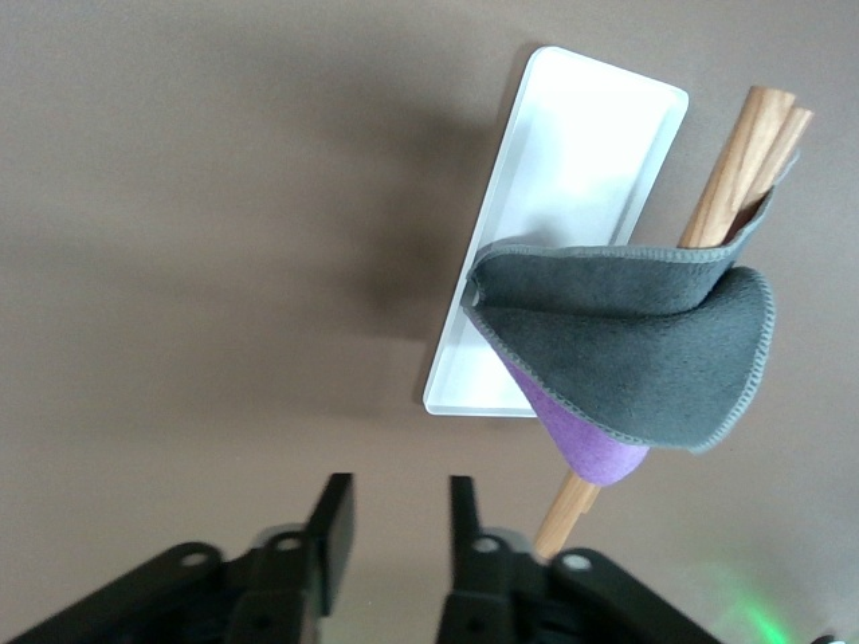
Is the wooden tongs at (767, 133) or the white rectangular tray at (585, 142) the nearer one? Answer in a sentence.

The wooden tongs are closer.

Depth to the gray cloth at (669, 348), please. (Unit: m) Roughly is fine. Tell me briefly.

Estimated at 0.21m.

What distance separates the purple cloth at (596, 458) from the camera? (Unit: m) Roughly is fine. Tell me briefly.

0.24m.

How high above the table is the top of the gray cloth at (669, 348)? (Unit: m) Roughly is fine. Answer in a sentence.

Its top is 0.15m up.

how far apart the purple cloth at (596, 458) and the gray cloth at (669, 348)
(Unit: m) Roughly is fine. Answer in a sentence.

It comes to 0.06m.

